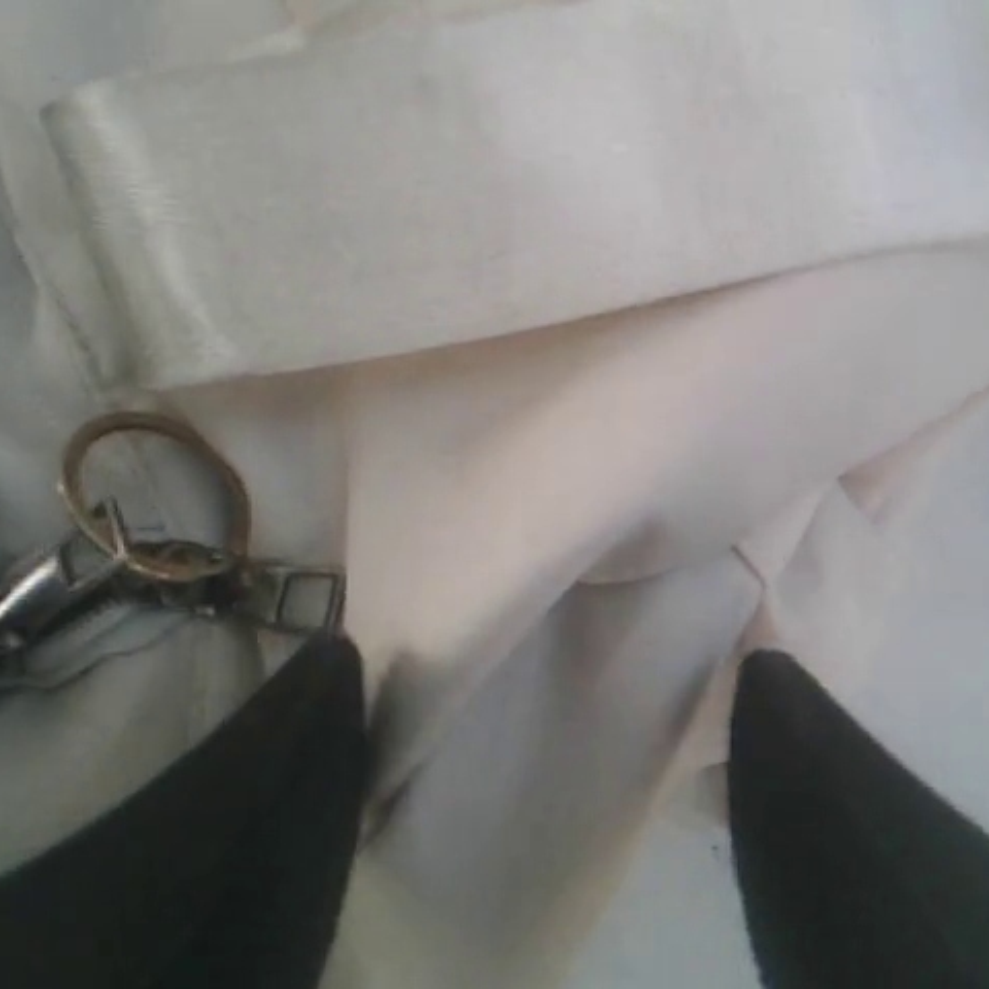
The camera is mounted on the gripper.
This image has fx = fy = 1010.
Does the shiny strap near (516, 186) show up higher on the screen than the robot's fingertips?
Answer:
Yes.
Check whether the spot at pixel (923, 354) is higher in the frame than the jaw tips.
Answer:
Yes.
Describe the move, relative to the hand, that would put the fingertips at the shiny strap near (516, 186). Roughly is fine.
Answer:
Reaching the shiny strap near (516, 186) means the fingers travel 0 centimetres to the left, 6 centimetres up and 2 centimetres forward.
